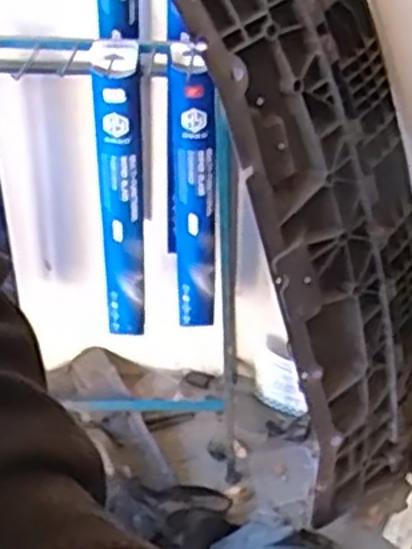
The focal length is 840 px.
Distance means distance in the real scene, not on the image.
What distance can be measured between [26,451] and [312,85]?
38.32 inches

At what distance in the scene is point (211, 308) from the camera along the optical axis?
1.463 meters

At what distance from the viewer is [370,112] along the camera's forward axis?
1.267 meters

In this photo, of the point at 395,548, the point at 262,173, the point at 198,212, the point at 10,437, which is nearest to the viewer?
the point at 10,437

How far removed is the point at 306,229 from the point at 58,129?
18.24 inches

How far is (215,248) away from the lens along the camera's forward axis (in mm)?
1361

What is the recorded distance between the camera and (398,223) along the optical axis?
140.1 cm

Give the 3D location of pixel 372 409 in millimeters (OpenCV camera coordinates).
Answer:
(291, 233, 1489)

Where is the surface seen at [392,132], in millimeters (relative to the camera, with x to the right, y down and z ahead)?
(301, -228, 1330)

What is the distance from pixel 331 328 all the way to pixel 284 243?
0.205 metres

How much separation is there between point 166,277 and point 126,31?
652mm

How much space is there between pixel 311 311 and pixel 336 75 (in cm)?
36.3

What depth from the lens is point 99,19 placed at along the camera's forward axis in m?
1.226

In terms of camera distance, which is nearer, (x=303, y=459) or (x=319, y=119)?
(x=319, y=119)

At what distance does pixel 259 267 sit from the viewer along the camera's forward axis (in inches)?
63.74

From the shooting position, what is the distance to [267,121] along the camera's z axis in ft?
3.856

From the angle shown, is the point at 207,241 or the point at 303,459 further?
the point at 303,459

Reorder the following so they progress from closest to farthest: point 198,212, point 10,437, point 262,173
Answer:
1. point 10,437
2. point 262,173
3. point 198,212

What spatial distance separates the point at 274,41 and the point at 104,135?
282 millimetres

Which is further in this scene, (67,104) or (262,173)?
(67,104)

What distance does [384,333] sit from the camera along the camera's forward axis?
1.444 m

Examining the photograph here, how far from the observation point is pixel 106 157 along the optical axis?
124.4cm

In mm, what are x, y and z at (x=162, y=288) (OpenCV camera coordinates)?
(-93, 28, 1818)
